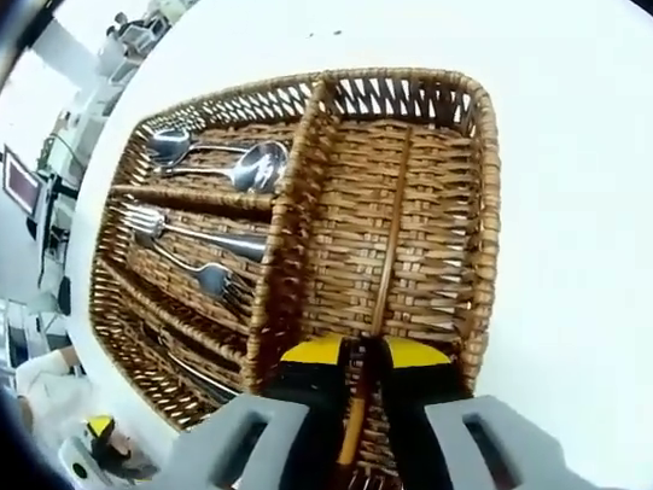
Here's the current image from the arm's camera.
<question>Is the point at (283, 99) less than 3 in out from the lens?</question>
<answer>no</answer>
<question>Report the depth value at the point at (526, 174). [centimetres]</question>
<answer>12.0 cm</answer>
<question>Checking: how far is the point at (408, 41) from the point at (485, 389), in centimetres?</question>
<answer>27.5 cm</answer>
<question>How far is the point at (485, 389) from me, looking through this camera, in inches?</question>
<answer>4.3 in</answer>
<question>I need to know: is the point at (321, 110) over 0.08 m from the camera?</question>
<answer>yes</answer>
